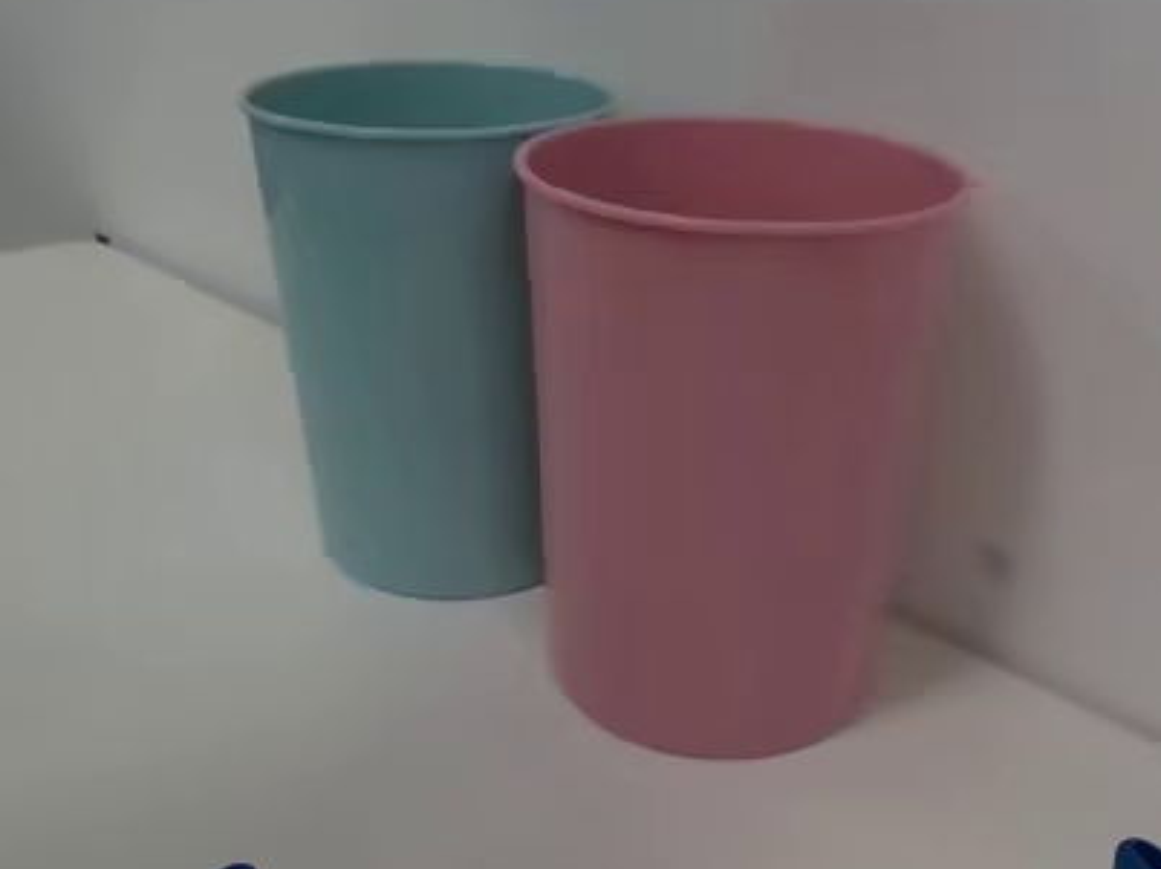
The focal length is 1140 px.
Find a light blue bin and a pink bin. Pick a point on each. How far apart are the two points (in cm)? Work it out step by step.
Light blue bin: pixel (423, 324), depth ~ 47.5 cm
Pink bin: pixel (735, 440), depth ~ 38.6 cm
Offset across the image ~ 13.9 cm
Depth offset = 47.5 - 38.6 = 8.9 cm
Straight-line distance = sqrt(offset across the image**2 + depth offset**2) = sqrt(13.9**2 + 8.9**2) = 16.5 cm
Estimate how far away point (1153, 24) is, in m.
0.383
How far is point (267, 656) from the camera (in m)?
0.511
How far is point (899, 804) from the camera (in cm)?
44.9
